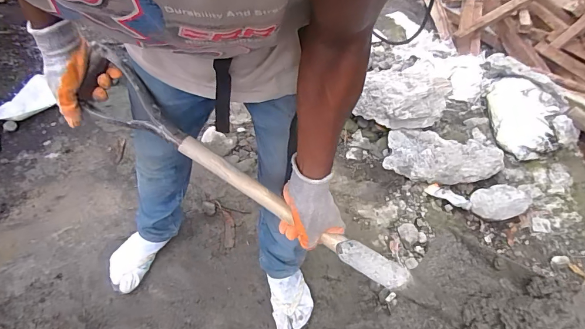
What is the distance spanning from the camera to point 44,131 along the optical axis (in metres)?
1.253

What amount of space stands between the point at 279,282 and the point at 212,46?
740 mm

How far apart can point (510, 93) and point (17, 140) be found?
179.8cm

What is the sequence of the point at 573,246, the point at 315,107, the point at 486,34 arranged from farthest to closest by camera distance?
the point at 486,34 > the point at 573,246 > the point at 315,107

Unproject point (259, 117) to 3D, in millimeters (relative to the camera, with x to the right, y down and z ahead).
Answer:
(-56, -79, 595)

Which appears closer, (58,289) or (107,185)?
(58,289)

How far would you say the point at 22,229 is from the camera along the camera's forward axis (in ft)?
3.415

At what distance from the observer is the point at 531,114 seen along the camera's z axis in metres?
1.272

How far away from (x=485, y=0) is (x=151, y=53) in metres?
2.354

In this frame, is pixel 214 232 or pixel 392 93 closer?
pixel 214 232

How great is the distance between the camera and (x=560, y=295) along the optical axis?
46.8cm

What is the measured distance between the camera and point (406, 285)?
549 mm

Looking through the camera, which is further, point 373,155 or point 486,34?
point 486,34

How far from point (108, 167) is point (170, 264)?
1.425 ft

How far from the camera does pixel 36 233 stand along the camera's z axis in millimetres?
1036

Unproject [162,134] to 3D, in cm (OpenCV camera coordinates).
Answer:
(-21.7, -5.0, 59.5)

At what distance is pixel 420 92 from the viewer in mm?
1249

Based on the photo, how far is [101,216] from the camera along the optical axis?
1090 millimetres

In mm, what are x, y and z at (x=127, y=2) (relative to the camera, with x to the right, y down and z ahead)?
(-121, -119, 261)

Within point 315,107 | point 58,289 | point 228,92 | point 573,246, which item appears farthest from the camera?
point 573,246

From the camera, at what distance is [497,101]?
1.337m

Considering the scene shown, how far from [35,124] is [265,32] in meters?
1.334

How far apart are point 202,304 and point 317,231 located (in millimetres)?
587
